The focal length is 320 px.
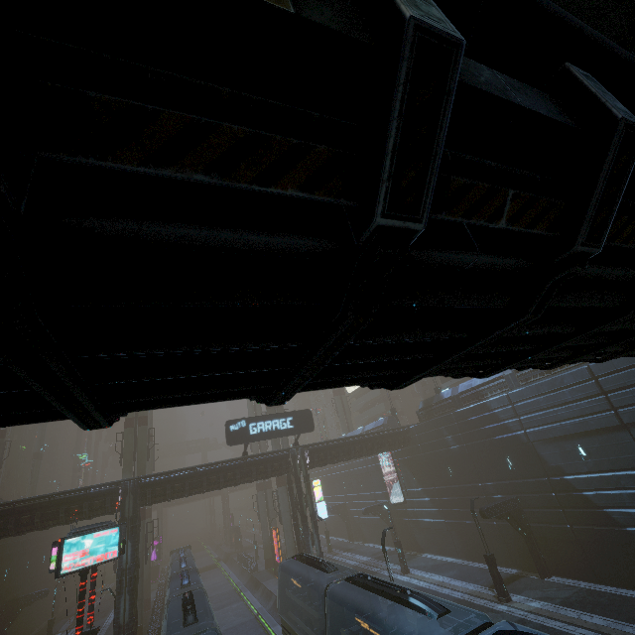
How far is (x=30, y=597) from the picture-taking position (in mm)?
32250

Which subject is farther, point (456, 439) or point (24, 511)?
point (456, 439)

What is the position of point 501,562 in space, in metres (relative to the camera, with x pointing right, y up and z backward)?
(14.66, -19.49, -25.30)

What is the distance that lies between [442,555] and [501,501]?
12.8 metres

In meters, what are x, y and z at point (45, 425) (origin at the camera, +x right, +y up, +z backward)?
(-46.91, -18.54, -54.69)

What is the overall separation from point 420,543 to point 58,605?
168ft

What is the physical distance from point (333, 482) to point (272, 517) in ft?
39.0

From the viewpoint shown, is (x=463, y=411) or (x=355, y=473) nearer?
(x=463, y=411)

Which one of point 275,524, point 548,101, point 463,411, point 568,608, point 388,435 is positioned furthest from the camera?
point 275,524

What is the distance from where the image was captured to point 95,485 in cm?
2245

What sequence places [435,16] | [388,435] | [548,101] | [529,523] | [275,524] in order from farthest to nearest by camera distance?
[275,524]
[388,435]
[529,523]
[548,101]
[435,16]

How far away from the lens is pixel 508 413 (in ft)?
80.0

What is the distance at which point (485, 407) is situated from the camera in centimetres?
2617

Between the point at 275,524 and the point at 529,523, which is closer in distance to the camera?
the point at 529,523

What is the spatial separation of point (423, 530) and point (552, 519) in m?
15.2

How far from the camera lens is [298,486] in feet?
93.0

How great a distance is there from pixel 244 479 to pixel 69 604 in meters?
48.4

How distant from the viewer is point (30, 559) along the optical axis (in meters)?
38.2

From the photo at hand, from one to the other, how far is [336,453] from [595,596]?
19040 millimetres

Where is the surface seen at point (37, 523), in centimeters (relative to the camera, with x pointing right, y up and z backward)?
(-1875, -1377, -2123)

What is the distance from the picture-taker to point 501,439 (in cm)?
2494

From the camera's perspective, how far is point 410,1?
3.63 ft

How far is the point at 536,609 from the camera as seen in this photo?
1828cm
